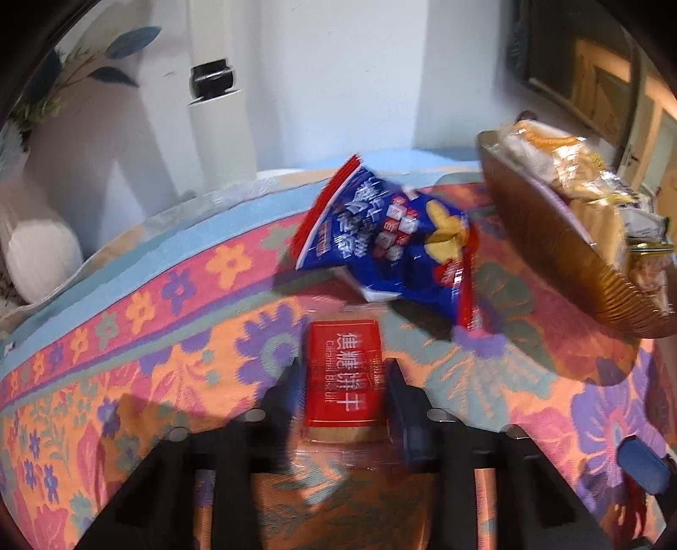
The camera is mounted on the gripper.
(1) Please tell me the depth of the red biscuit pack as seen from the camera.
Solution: ~11.2 cm
